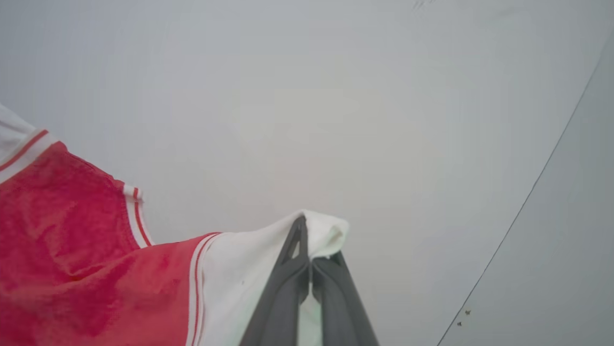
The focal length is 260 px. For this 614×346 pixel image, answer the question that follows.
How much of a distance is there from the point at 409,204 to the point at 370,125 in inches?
4.67

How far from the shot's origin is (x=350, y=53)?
363mm

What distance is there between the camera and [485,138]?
346mm

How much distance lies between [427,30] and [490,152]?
7.05 inches

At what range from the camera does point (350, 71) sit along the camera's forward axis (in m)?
0.363

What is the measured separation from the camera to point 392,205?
1.162 ft

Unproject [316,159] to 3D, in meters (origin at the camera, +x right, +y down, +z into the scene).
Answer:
(0.012, -0.018, 0.364)

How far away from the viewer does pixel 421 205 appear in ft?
1.158

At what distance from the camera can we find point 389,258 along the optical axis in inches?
14.04

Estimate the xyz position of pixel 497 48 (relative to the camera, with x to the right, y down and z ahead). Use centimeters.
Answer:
(24.5, -16.0, 34.5)

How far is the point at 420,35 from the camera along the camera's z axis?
0.355 meters

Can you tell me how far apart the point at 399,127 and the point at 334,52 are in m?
0.131

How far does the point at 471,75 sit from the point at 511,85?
0.173ft

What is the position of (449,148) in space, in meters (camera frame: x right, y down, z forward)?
(0.189, -0.032, 0.349)

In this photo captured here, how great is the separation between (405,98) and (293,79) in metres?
0.150

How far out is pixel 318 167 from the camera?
0.364 metres

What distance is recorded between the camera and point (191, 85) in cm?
37.3

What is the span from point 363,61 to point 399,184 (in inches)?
6.70
